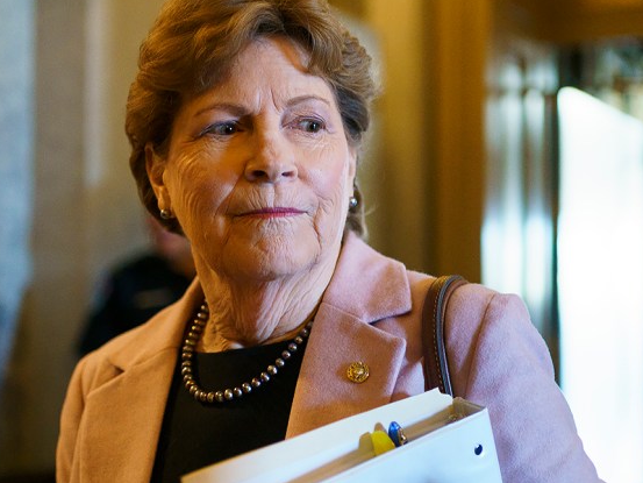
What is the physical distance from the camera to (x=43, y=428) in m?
4.64

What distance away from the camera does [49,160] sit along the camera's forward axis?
464cm

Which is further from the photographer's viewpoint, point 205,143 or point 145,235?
point 145,235

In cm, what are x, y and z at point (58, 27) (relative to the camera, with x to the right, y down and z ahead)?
(-130, -106, 458)

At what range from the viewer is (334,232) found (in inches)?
57.2

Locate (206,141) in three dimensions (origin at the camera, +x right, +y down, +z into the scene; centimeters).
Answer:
(-18, -15, 143)

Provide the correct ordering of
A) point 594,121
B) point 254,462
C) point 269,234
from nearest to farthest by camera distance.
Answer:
point 254,462 < point 269,234 < point 594,121

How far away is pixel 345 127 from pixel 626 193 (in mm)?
5202

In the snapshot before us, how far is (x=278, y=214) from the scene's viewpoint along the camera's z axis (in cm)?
137

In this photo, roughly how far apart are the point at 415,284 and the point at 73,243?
340 cm

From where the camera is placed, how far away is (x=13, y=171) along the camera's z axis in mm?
4643

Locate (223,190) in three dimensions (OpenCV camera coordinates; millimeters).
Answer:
(-147, -77, 1398)

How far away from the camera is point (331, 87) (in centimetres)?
148

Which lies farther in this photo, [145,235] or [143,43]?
[145,235]

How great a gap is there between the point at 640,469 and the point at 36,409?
352cm

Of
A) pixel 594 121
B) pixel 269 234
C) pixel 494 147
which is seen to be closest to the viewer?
pixel 269 234

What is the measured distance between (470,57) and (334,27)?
3.29m

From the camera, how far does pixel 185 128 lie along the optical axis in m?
1.47

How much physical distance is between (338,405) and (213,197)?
36 centimetres

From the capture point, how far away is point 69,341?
4599 millimetres

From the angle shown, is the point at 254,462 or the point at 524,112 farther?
the point at 524,112

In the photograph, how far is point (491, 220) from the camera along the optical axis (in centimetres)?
450

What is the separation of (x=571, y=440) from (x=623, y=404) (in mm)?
5007
